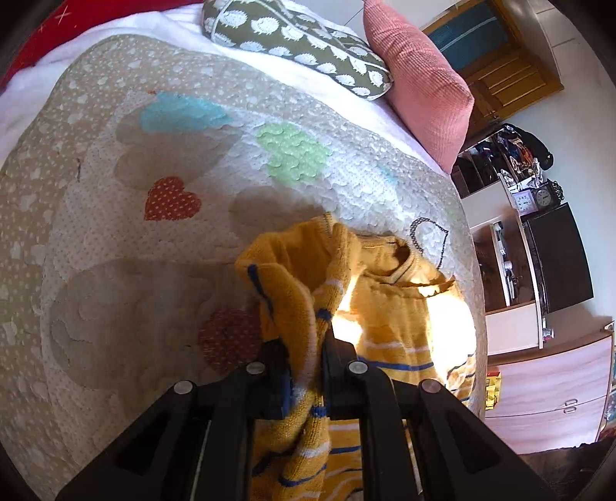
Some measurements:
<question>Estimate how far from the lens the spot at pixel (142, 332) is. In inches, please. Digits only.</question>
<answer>4.8</answer>
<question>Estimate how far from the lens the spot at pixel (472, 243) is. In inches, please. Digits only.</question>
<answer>20.2</answer>
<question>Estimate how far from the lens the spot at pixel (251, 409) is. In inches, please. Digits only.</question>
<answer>2.6</answer>
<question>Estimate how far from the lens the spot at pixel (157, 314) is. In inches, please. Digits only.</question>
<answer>5.2</answer>
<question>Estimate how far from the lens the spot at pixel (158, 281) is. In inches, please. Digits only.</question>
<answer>5.4</answer>
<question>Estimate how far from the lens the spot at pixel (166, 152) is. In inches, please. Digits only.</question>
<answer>6.3</answer>
